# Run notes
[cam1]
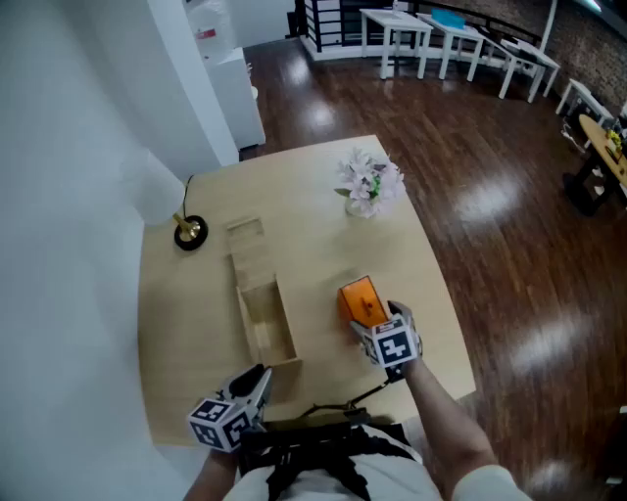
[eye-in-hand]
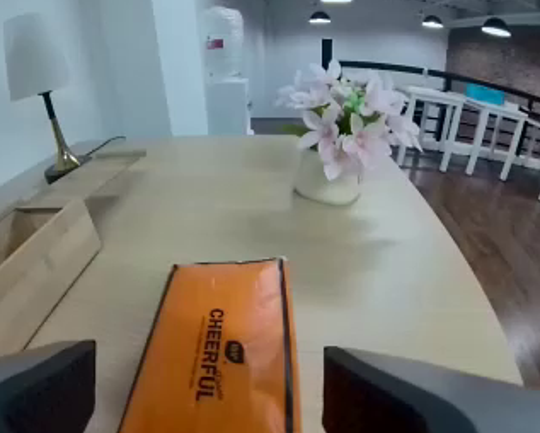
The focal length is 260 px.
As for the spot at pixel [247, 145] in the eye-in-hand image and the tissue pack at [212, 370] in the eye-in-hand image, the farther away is the spot at pixel [247, 145] in the eye-in-hand image.
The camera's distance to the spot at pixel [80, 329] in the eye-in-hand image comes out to 19 centimeters.
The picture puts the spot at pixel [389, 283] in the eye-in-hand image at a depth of 26 centimeters.
